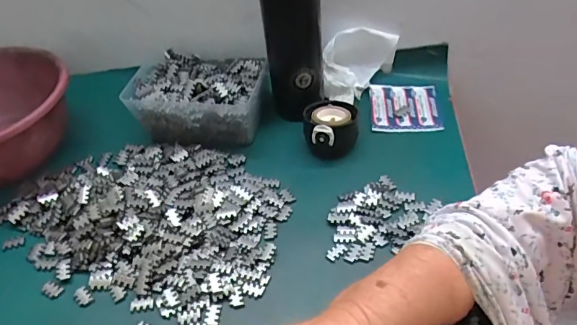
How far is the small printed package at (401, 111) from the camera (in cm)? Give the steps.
Edges: (370, 108), (437, 108)
Actual size ~ 8.4 cm
Size in the image = 437 - 370 = 67 px
Focal length ~ 440 px
Depth = focal length * actual size / size in the image = 440 * 8.4 / 67 = 55.2 cm
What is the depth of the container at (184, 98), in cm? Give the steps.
Edges: (120, 93), (260, 107)
Actual size ~ 17.4 cm
Size in the image = sqrt((260 - 120)**2 + (107 - 93)**2) = 141 px
Depth = focal length * actual size / size in the image = 440 * 17.4 / 141 = 54.3 cm
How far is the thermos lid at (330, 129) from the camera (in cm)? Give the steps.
Edges: (330, 100), (330, 160)
Actual size ~ 6.8 cm
Size in the image = 160 - 100 = 60 px
Depth = focal length * actual size / size in the image = 440 * 6.8 / 60 = 49.9 cm
